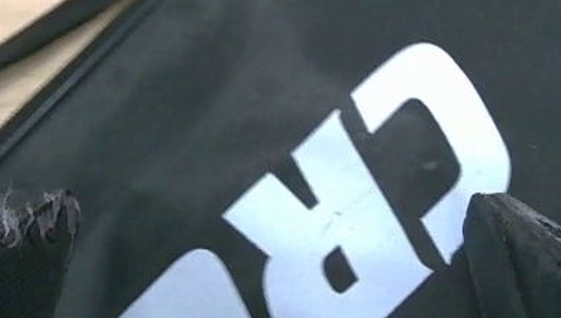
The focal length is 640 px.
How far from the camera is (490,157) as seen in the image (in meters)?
0.17

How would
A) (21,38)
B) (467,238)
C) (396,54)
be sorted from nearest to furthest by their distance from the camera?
(467,238) → (396,54) → (21,38)

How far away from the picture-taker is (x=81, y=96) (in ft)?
0.63

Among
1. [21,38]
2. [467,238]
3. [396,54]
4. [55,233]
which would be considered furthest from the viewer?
[21,38]

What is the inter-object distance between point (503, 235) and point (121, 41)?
0.13 meters

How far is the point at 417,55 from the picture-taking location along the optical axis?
181 millimetres

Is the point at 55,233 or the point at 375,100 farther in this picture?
the point at 375,100

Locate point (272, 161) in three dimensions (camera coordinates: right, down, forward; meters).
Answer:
(-0.002, 0.001, 0.175)

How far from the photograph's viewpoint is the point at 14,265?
11.9 cm

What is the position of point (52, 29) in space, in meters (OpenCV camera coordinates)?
(-0.083, -0.048, 0.235)

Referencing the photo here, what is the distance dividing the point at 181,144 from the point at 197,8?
45 millimetres

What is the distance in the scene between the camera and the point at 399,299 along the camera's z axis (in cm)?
15.7

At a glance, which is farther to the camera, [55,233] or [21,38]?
[21,38]

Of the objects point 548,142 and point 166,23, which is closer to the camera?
point 548,142

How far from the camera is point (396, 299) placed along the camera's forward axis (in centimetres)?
15.7

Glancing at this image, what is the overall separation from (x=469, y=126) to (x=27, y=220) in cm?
11.2

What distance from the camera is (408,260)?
16.0 centimetres

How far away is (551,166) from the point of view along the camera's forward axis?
16.7cm

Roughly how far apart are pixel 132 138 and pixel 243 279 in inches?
2.06

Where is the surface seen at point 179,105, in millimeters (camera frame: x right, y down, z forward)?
(-28, -16, 184)

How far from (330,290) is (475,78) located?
2.82 inches

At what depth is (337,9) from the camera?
189 mm

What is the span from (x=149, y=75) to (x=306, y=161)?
0.06 metres
